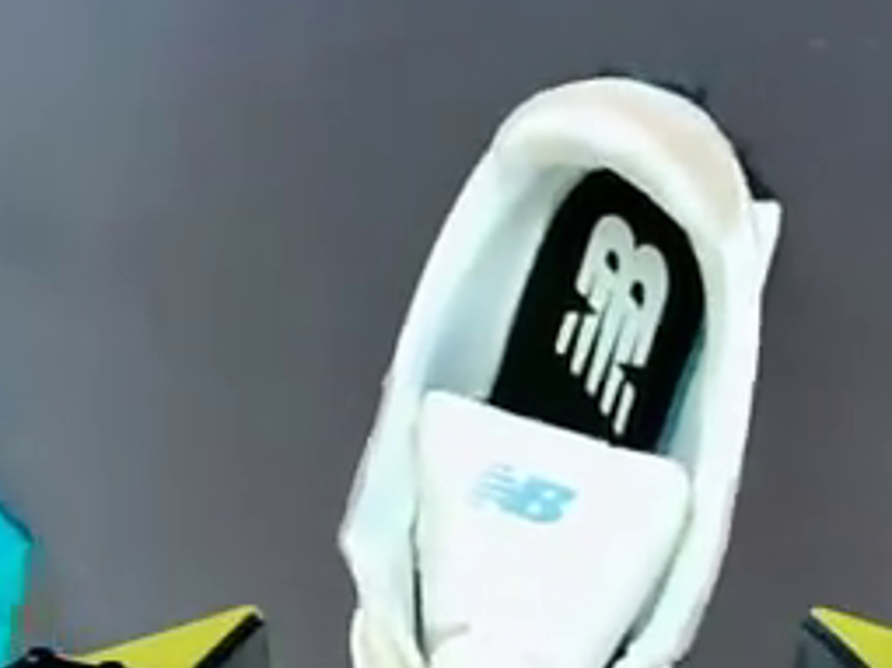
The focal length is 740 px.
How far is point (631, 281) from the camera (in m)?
0.21
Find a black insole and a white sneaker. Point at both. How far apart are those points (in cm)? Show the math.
Black insole: pixel (599, 344), depth ≈ 21.8 cm
White sneaker: pixel (554, 463), depth ≈ 16.8 cm
Gap across the image ≈ 3.1 cm
Depth gap = 21.8 − 16.8 = 5.0 cm
Straight-line distance = √(gap across the image² + depth gap²) = √(3.1² + 5.0²) = 5.9 cm
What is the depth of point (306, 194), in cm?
28.2
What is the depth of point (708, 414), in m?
0.17
